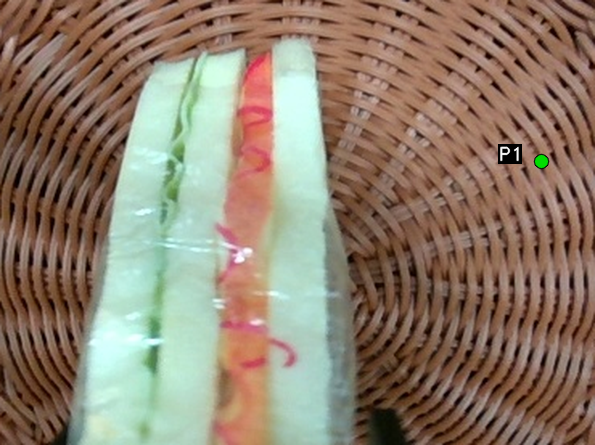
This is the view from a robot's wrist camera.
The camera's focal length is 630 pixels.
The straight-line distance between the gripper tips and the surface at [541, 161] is 11.9 cm.
